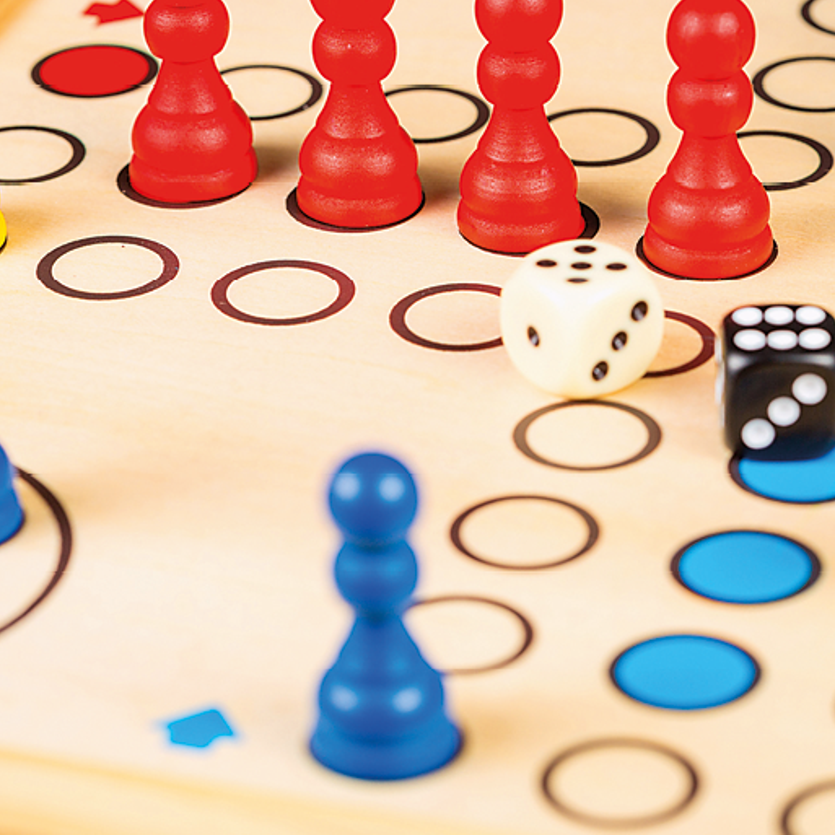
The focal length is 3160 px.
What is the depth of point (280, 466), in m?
0.31
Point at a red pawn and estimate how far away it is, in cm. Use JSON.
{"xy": [520, 122], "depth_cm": 34.1}
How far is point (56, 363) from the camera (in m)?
0.33
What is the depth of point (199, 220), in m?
0.35
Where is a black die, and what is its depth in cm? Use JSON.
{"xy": [780, 381], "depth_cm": 30.1}
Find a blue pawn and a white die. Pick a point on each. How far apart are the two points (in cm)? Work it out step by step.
Blue pawn: at (378, 645), depth ≈ 27.0 cm
White die: at (581, 318), depth ≈ 31.1 cm
Difference in the image plane ≈ 3.5 cm
Depth difference = 31.1 - 27.0 = 4.1 cm
Total distance = sqrt(difference in the image plane^2 + depth difference^2) = sqrt(3.5^2 + 4.1^2) = 5.4 cm
